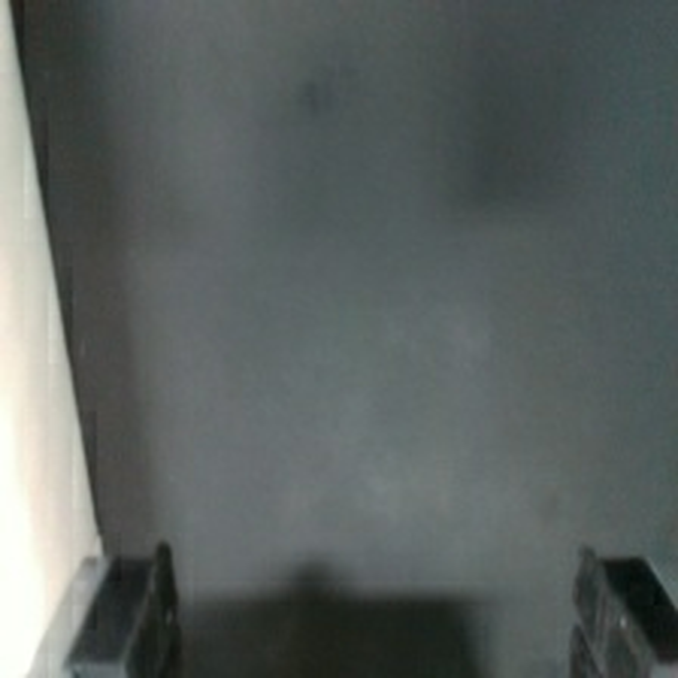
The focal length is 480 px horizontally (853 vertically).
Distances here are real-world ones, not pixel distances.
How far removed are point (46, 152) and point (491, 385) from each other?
107mm

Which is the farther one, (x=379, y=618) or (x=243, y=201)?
(x=379, y=618)

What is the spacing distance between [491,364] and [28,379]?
0.109 metres

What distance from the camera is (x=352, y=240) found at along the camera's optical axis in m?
0.110

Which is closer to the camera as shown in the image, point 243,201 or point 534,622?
point 243,201

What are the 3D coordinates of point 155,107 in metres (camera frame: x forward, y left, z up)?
(0.100, 0.039, 0.027)

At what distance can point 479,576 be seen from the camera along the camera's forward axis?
13.8 centimetres

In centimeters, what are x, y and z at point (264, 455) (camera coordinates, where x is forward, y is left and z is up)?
(12.4, 2.1, -1.8)

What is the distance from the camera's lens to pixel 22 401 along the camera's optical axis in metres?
0.108

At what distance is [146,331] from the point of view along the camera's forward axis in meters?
0.113

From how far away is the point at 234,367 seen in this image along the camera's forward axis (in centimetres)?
11.7

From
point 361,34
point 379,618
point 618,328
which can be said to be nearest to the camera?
point 361,34

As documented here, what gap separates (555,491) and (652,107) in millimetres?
59

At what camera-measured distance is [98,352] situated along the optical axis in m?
0.114

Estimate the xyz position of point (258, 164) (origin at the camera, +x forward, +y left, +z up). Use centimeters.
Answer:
(10.4, 1.9, 2.1)

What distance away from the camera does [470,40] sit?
3.92 inches

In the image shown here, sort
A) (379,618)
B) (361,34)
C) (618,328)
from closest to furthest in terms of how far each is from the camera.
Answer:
(361,34), (618,328), (379,618)

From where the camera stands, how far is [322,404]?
12.1 cm

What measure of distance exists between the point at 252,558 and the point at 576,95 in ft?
0.338

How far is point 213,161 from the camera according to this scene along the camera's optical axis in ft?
0.340

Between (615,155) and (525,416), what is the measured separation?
41 millimetres

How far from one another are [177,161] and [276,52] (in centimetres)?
2.6

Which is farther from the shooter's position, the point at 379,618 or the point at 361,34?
the point at 379,618
